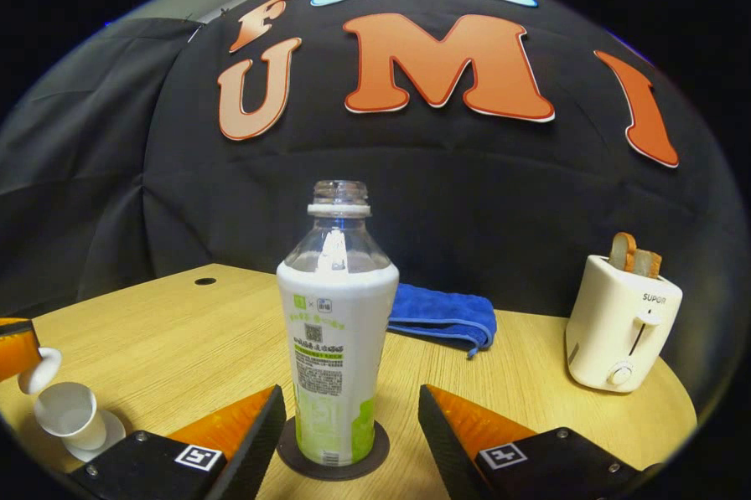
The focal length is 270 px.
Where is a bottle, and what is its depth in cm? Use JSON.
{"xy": [336, 320], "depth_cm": 10.3}
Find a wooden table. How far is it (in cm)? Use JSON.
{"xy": [178, 336], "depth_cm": 32.1}
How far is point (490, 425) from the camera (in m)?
0.09
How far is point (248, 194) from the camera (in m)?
0.53
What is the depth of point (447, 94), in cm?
30.5
